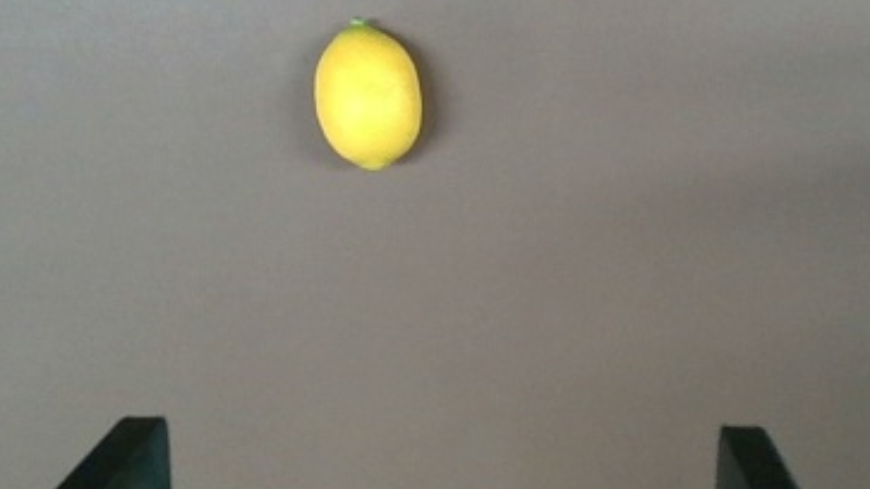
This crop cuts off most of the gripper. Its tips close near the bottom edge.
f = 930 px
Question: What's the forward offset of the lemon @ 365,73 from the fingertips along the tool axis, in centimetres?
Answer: Approx. 38.4 cm.

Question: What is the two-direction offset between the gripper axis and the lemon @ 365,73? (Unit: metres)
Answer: You'd move 0.071 m to the left and 0.056 m up.

